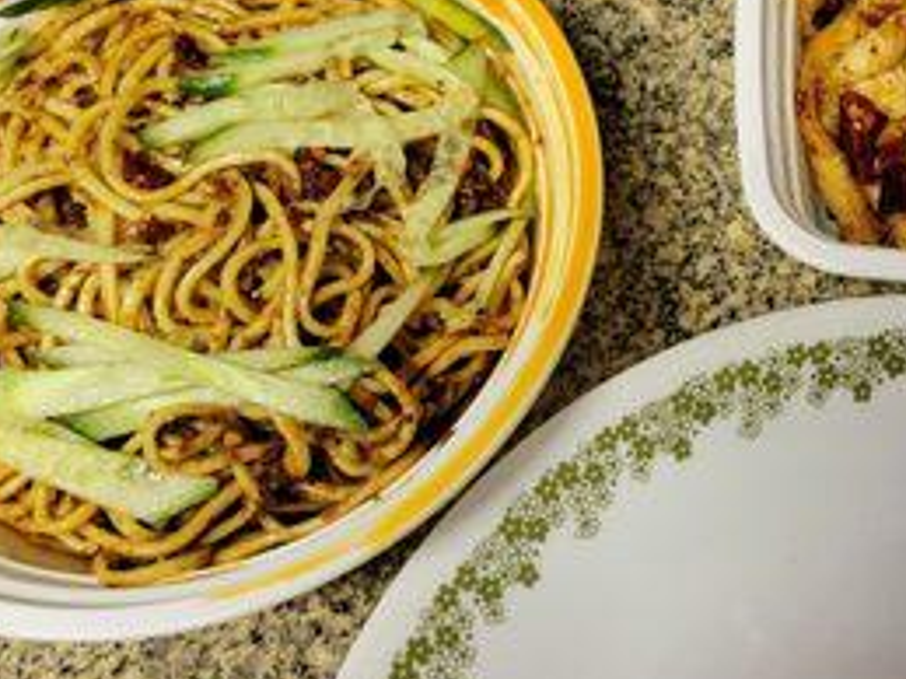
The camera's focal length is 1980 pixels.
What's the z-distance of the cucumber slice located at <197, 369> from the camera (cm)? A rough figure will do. 39 cm.
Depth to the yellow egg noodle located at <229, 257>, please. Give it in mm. 410 mm.
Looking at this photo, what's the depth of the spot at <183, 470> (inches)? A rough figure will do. 15 in.
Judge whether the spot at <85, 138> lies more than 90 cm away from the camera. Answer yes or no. No.
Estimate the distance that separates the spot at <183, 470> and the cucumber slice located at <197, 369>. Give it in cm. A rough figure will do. 2 cm.
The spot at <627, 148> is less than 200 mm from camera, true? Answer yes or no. No.
